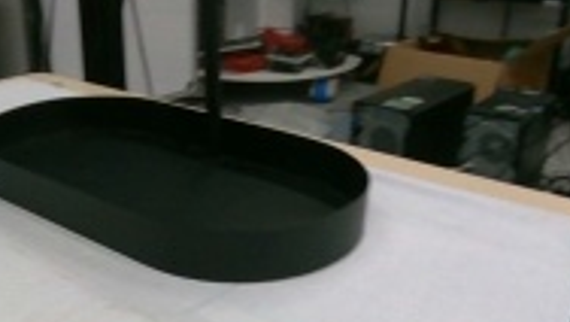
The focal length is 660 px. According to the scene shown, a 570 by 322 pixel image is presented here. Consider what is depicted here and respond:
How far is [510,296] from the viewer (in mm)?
331

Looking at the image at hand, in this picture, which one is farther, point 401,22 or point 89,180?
point 401,22

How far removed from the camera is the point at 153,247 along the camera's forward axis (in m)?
0.333

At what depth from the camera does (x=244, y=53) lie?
2.996 m

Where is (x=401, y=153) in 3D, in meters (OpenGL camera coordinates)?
(0.281, 0.017, -1.702)

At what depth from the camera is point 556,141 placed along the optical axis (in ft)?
8.434

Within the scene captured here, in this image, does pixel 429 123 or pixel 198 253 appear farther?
pixel 429 123

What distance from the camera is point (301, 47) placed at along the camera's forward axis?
3103 mm

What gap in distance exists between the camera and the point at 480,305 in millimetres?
322

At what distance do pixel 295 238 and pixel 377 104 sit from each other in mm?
1416

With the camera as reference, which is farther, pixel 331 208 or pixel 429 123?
pixel 429 123

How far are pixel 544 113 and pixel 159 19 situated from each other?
1340mm

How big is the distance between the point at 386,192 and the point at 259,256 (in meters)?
0.146

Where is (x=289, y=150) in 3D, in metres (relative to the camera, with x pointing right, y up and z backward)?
(0.001, 0.007, -0.458)

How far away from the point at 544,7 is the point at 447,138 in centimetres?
141.1

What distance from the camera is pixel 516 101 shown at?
1.844m

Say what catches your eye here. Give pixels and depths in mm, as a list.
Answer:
- tray (228, 247): 322 mm

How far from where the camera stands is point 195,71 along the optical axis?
8.918 ft
